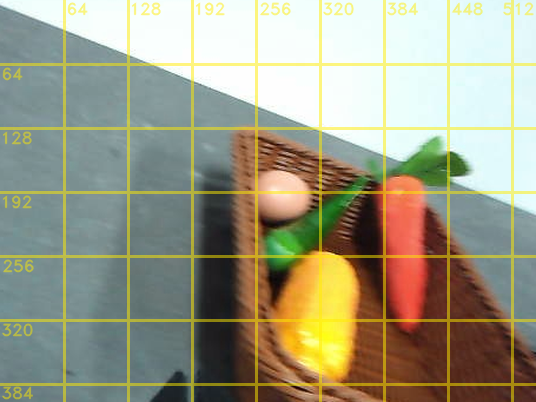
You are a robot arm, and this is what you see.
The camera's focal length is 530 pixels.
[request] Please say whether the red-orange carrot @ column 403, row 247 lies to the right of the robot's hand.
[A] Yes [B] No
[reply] A
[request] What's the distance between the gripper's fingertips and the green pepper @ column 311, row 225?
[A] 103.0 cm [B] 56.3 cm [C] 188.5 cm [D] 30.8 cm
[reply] D
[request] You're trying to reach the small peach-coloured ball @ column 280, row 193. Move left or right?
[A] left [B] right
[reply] B
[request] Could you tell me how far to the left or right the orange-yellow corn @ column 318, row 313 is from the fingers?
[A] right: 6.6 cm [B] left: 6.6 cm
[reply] A
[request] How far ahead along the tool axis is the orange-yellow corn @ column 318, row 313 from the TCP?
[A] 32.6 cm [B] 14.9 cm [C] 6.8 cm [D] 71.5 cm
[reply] B
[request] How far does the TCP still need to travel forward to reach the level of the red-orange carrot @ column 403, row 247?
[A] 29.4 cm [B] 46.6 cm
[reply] A
